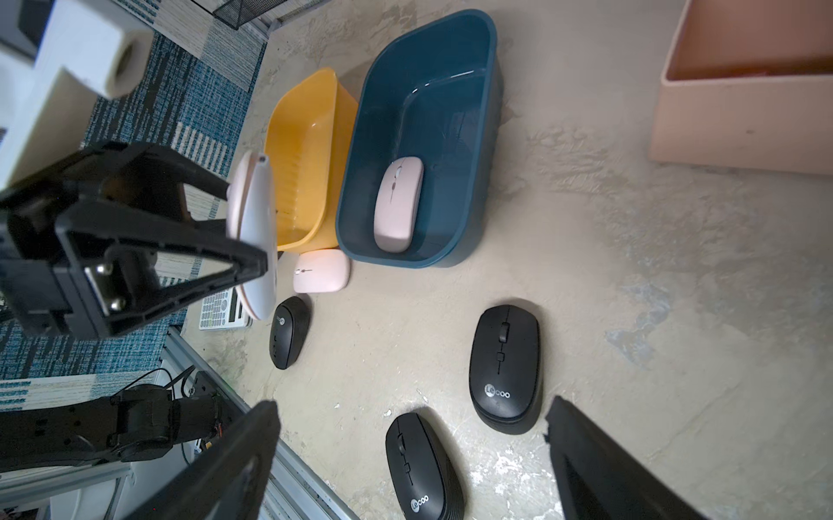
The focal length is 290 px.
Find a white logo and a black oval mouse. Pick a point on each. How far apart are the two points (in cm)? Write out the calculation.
White logo: pixel (493, 392), depth ≈ 24.0 cm
Black oval mouse: pixel (290, 322), depth ≈ 40.8 cm
Difference across the image ≈ 23.6 cm
Depth difference = 40.8 - 24.0 = 16.8 cm
Distance = √(difference across the image² + depth difference²) = √(23.6² + 16.8²) = 29.0 cm
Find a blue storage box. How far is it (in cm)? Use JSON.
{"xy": [432, 94], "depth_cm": 38.0}
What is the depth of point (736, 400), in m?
0.187
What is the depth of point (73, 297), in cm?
13.4
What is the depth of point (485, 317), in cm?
26.8
